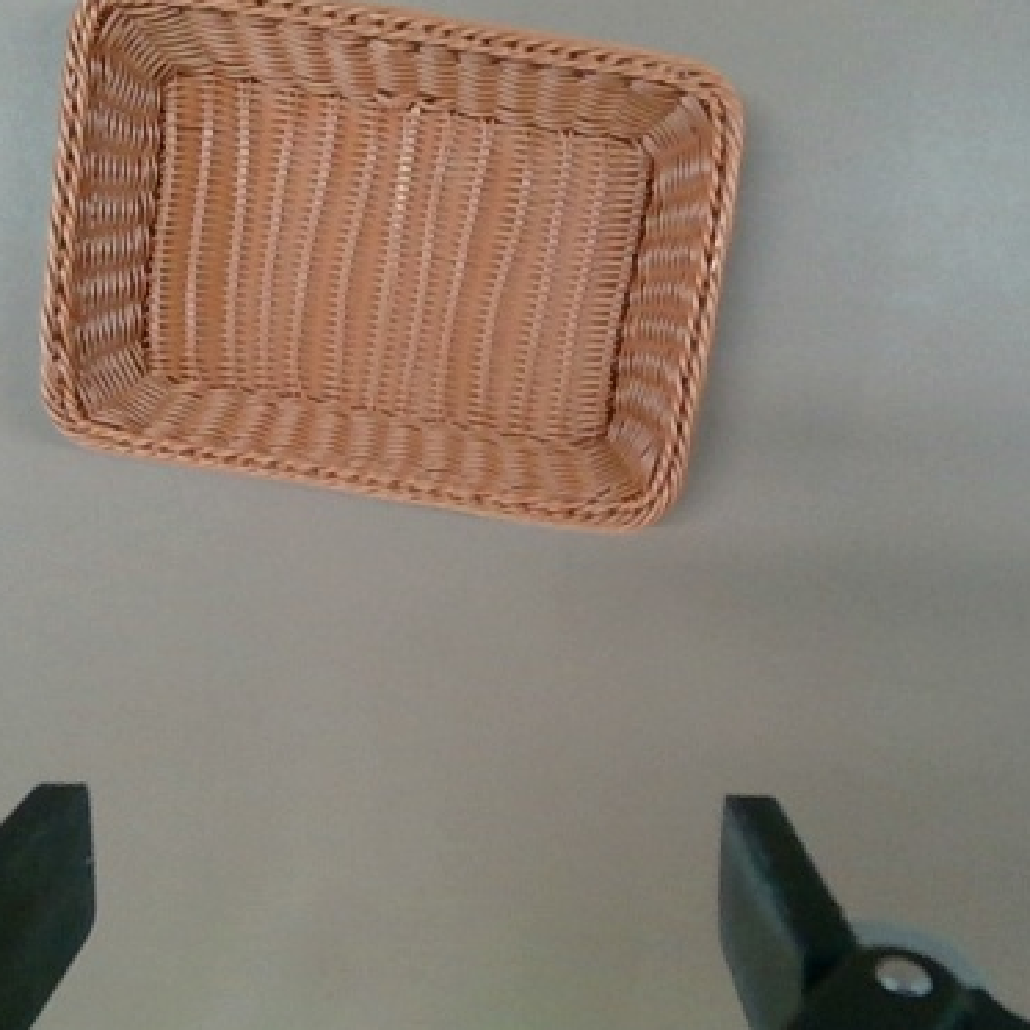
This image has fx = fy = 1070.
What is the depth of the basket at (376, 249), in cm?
54.9
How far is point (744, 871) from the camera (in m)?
0.14
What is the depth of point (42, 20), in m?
0.59
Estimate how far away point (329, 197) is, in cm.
60.1
